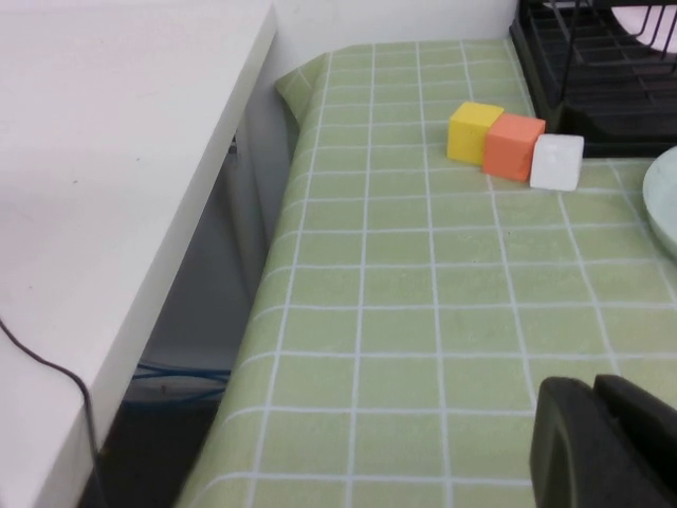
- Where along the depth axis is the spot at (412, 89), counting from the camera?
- 25.7 in
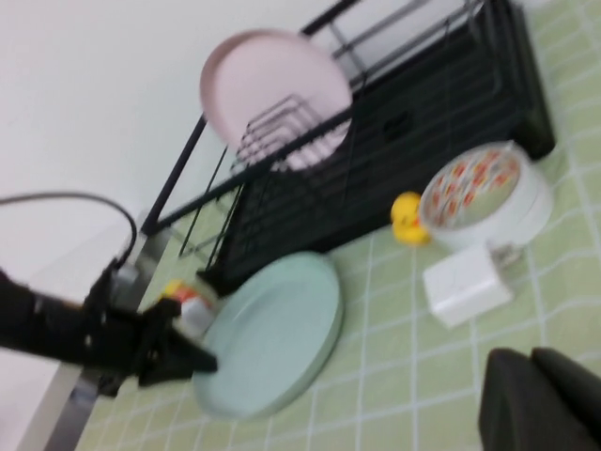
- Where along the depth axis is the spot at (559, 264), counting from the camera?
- 15.3 in
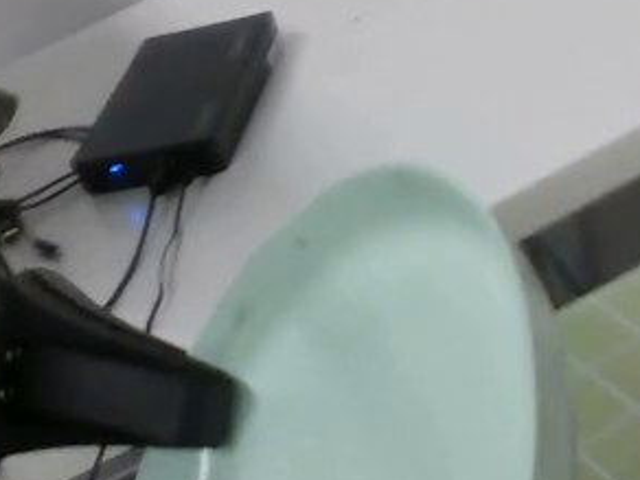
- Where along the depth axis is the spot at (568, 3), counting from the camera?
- 38.5 in
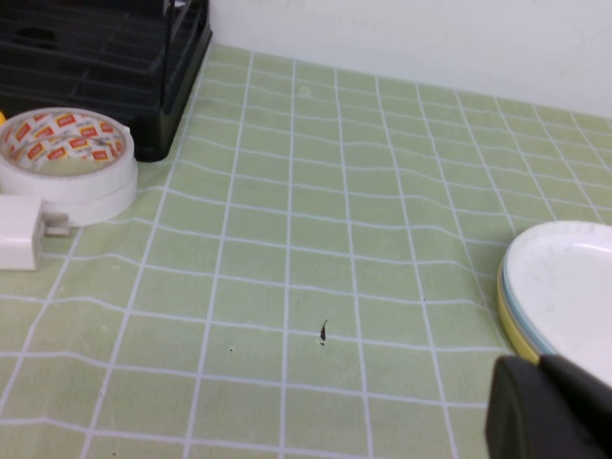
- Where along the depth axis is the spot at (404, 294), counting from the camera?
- 16.4 in
